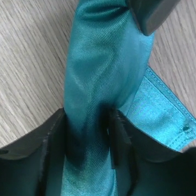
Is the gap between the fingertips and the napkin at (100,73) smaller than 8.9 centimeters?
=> Yes
